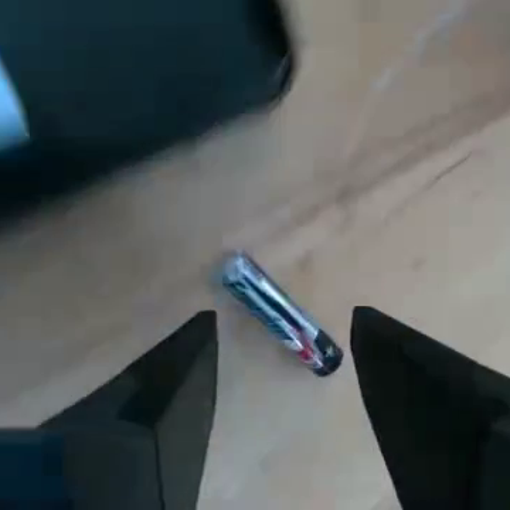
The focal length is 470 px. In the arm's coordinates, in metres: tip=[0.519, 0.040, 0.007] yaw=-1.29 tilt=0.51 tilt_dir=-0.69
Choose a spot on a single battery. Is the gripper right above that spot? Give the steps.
Single battery: at (279, 333)
Spot straight below the gripper: (277, 329)
Offset right in the picture ≈ 0.002 m
Offset up in the picture ≈ -0.002 m
Picture right, in the arm's axes = (cos(yaw), sin(yaw)) = (cos(-1.29), sin(-1.29)) = (0.277, -0.961)
Picture up, in the arm's axes = (-sin(yaw), cos(yaw)) = (0.961, 0.277)
Move = offset right * picture right + offset up * picture up = 0.002 * (0.277, -0.961) + (-0.002) * (0.961, 0.277) = (-0.001, -0.002) m
New position = tip + move = (0.519, 0.040) + (-0.001, -0.002) = (0.518, 0.038) m
Length of the move = sqrt((-0.001)^2 + (-0.002)^2) = 0.002 m
Lined up (within 0.02 m)? 0.002 < 0.02, so yes
